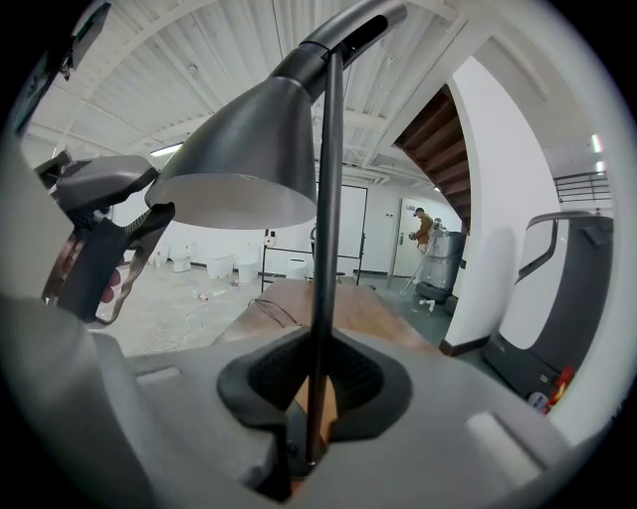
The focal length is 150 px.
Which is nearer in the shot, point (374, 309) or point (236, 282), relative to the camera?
point (374, 309)

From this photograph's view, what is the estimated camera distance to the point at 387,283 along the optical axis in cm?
287.9

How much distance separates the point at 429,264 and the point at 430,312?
2.789 feet

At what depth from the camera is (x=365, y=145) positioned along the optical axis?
2423mm

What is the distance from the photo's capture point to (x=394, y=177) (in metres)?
3.243

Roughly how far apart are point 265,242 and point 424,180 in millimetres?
3471

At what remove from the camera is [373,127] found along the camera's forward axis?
1.737 metres

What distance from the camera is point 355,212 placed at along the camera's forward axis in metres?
1.814

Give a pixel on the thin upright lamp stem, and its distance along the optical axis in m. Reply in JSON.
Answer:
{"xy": [324, 249], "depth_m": 0.071}

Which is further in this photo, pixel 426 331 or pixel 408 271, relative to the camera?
pixel 408 271

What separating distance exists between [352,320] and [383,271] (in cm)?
340.5

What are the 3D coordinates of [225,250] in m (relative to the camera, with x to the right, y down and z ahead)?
(-2.308, -0.109, 3.335)

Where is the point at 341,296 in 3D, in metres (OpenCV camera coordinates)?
(0.114, 0.218, 0.751)

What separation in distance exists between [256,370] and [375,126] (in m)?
2.652

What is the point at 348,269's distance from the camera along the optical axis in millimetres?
3377

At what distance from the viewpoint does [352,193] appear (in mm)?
1790

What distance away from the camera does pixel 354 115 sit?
1653mm

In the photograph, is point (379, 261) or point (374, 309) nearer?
point (374, 309)
